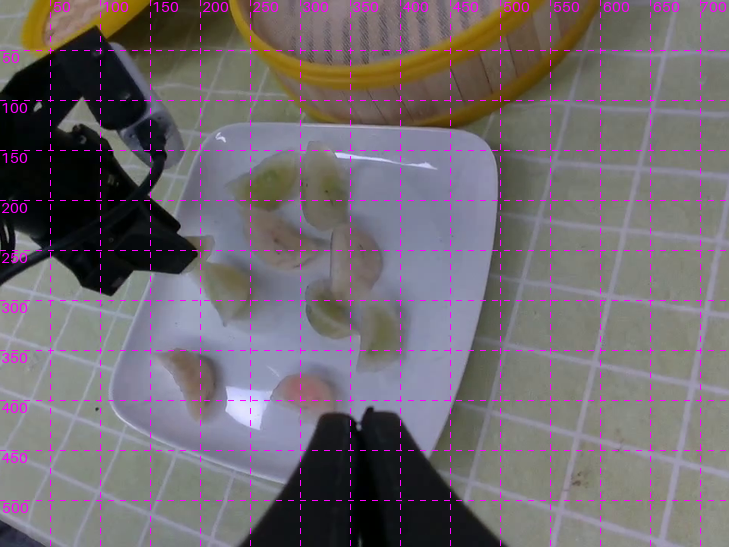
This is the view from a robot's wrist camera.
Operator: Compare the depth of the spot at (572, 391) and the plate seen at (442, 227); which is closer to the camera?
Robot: The spot at (572, 391)
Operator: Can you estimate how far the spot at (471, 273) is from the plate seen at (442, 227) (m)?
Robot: 0.043 meters
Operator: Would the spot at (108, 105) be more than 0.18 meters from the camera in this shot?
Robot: Yes
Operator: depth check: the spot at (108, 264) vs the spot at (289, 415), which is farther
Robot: The spot at (289, 415)
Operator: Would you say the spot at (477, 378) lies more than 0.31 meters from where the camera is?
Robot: Yes
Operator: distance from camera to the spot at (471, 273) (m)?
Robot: 0.406 meters
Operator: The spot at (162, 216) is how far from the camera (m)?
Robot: 0.439 meters
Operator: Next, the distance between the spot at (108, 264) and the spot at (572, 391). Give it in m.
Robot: 0.255 meters
